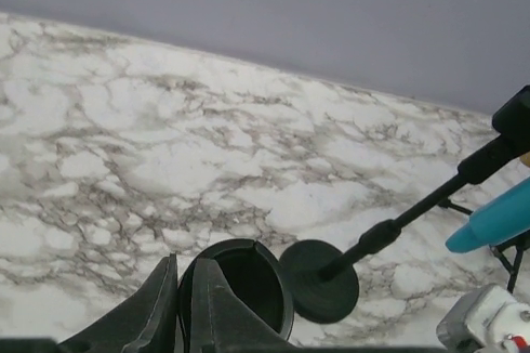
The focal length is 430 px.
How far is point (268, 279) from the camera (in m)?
0.16
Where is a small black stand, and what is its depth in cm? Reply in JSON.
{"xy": [321, 275], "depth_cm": 51.4}
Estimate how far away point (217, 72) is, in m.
0.68
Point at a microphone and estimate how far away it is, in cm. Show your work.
Pixel: (519, 210)
Edges: (490, 201), (512, 237)
Size in the image = sqrt((512 - 490)**2 + (237 - 201)**2) = 42 px
Actual size ~ 3.2 cm
Depth = focal length * actual size / size in the image = 430 * 3.2 / 42 = 32.8 cm
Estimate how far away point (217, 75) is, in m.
0.68
